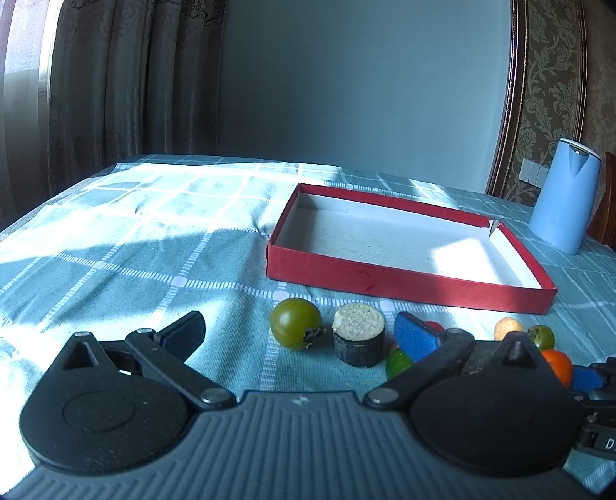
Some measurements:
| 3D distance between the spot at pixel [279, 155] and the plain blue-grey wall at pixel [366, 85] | 487 mm |
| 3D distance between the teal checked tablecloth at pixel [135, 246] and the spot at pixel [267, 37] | 1157 mm |
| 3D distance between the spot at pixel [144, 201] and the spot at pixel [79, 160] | 580 mm |
